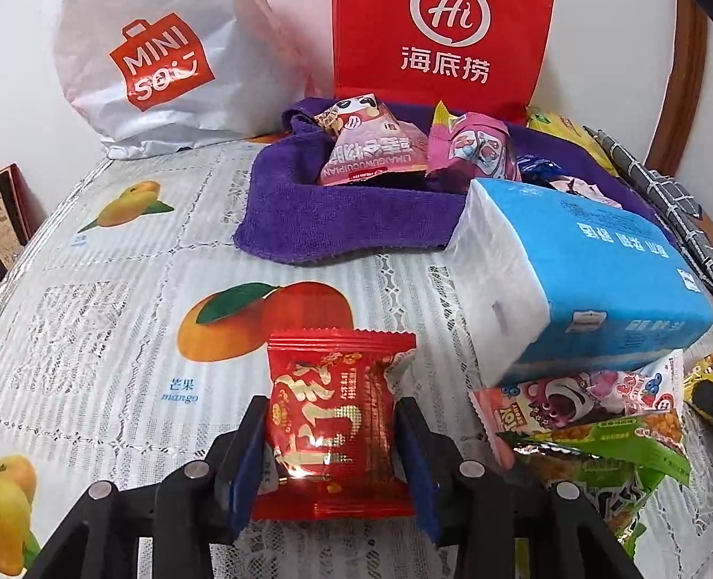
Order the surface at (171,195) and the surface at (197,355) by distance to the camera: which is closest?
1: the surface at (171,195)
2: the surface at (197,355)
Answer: 2
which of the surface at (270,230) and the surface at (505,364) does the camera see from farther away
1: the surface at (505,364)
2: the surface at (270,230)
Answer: 2
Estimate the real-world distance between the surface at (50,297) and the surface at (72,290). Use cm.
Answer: 2.0 cm.
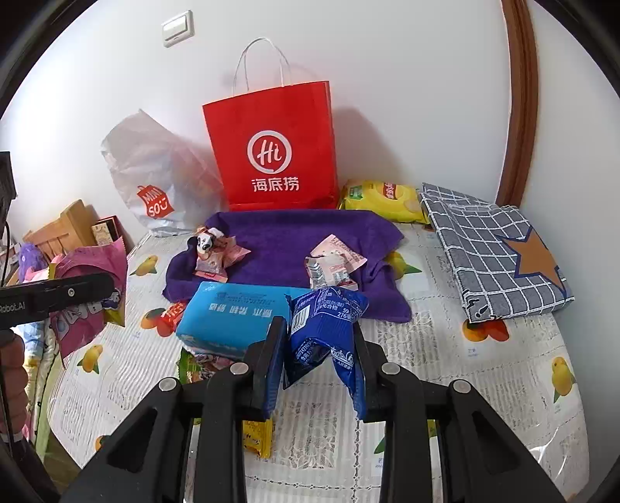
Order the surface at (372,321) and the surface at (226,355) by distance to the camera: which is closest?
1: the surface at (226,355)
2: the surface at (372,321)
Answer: 1
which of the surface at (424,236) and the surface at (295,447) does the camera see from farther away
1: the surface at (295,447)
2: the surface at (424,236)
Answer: 2
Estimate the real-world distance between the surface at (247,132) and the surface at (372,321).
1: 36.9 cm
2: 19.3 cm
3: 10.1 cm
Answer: 1
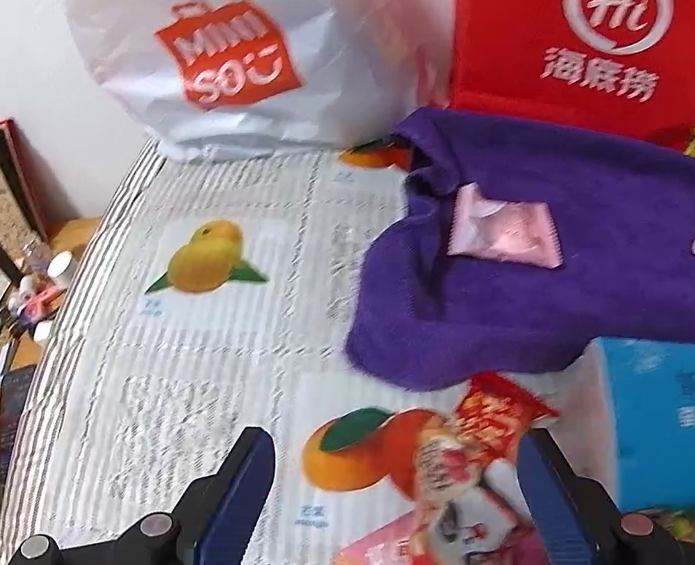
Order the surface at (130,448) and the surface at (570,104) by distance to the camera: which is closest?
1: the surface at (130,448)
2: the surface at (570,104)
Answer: 1
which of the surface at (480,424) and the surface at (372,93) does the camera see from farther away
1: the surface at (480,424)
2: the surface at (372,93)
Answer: 2
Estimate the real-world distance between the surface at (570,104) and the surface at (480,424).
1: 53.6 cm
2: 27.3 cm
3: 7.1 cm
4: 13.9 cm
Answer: 2
